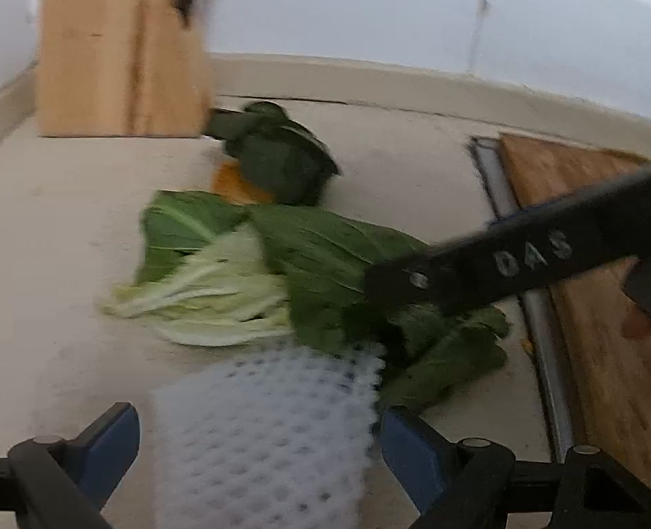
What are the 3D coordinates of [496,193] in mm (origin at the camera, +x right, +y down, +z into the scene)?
(126, -53, 358)

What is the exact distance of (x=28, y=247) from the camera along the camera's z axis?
0.934 feet

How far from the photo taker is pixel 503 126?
0.46 metres

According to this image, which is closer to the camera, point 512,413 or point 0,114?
point 512,413

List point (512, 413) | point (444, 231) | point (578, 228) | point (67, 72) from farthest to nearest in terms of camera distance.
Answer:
1. point (67, 72)
2. point (444, 231)
3. point (512, 413)
4. point (578, 228)

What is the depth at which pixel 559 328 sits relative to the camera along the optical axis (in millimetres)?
258

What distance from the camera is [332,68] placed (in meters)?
0.44

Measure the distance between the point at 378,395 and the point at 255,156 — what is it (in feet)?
0.51

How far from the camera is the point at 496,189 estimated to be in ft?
1.19

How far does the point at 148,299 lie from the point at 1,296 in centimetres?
10.3

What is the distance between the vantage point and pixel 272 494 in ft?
0.60

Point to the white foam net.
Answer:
(265, 454)

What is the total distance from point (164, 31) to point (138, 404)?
0.899 feet

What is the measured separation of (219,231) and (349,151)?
17.8cm

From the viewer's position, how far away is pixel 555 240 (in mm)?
140

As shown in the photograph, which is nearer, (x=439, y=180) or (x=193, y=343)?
(x=193, y=343)

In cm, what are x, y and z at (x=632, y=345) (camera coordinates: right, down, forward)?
(16.3, 3.9, 23.1)

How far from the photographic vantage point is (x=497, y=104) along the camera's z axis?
449 mm
